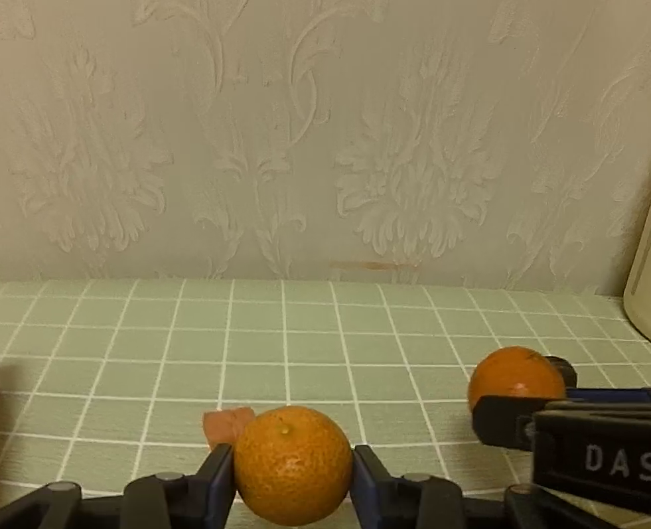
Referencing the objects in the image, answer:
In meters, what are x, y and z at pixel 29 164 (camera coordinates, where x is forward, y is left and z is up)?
(0.350, 0.239, 0.090)

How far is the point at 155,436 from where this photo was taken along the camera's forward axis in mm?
228

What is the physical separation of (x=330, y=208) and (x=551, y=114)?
21.0 cm

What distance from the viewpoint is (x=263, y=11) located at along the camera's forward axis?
13.02 inches

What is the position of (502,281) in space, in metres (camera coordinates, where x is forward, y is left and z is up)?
(0.445, -0.166, -0.013)

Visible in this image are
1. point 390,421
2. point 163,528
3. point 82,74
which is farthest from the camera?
point 82,74

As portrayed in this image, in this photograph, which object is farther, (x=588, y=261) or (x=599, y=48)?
(x=588, y=261)

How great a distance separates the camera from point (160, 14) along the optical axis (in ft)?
1.053

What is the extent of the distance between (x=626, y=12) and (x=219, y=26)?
1.147 feet

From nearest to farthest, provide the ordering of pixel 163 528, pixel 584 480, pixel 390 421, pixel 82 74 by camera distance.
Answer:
pixel 163 528 < pixel 584 480 < pixel 390 421 < pixel 82 74

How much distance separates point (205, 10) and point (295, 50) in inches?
2.89

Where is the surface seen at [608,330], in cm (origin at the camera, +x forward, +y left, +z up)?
(37.3, -24.4, -4.8)

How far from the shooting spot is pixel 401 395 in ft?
0.909

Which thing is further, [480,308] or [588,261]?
[588,261]

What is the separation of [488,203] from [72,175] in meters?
0.347

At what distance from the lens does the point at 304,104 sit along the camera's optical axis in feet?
1.194

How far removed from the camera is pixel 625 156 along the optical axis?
1.318 ft

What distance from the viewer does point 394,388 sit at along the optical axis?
0.930 ft

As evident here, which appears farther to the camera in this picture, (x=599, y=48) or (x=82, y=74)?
(x=599, y=48)

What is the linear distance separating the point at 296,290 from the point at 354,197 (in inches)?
3.52

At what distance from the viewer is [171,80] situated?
1.126ft

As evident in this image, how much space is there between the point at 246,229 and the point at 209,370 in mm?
147

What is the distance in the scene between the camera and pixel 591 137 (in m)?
0.392
